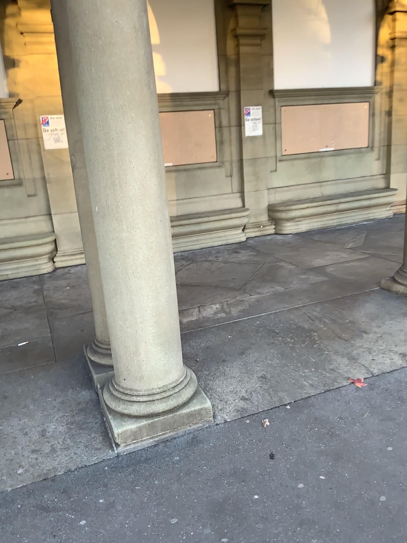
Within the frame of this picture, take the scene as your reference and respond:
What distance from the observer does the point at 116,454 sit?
2.39 metres

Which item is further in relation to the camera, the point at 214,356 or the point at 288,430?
the point at 214,356

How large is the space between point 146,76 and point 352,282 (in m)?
3.28

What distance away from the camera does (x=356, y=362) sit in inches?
124

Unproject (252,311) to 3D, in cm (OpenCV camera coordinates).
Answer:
(46, 43, 415)

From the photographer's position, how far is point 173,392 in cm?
258

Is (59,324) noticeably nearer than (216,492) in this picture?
No

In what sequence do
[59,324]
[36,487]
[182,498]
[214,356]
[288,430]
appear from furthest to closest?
[59,324]
[214,356]
[288,430]
[36,487]
[182,498]

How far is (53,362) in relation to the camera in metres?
3.44

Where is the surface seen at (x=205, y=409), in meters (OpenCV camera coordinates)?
(0.02, 0.83, 2.60)

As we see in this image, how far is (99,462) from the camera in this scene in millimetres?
2338

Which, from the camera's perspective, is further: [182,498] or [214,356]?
[214,356]

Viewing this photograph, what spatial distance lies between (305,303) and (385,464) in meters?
2.15

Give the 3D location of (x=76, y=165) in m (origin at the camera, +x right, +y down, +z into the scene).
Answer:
(-0.70, -0.56, 2.51)

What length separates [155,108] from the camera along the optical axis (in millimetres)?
2229

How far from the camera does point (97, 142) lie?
2191 millimetres

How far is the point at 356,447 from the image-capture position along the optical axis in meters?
2.31

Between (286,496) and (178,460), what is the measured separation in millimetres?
573

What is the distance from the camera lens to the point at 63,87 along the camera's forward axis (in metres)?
2.28

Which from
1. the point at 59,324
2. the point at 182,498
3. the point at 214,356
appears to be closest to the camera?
the point at 182,498

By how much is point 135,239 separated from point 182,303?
2209 millimetres

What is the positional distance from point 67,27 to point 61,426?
7.06 feet

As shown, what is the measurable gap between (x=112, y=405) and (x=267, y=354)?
1.29m
